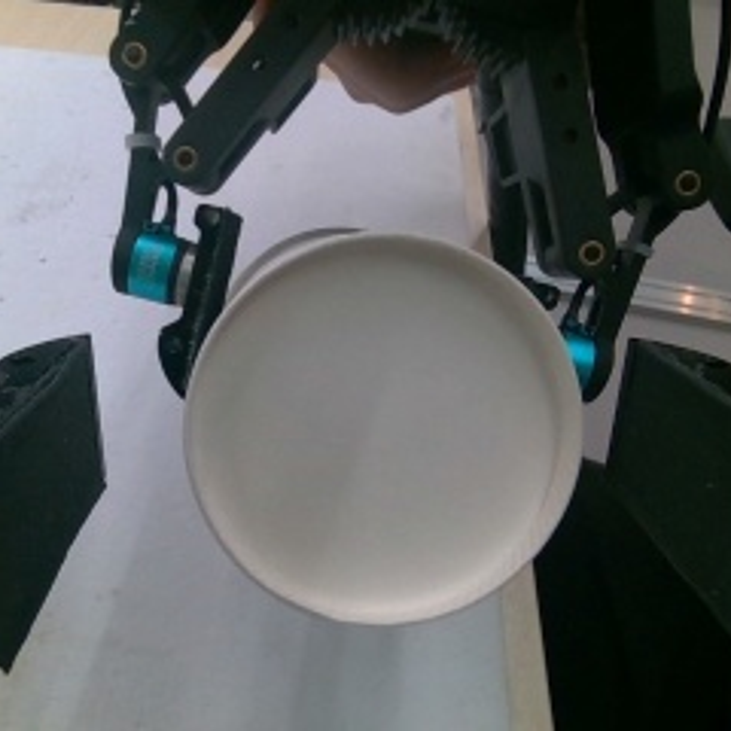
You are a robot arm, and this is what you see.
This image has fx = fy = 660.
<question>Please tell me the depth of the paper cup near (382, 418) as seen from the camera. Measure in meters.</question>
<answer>0.083 m</answer>
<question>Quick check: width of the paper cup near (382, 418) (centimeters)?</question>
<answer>4.9 cm</answer>
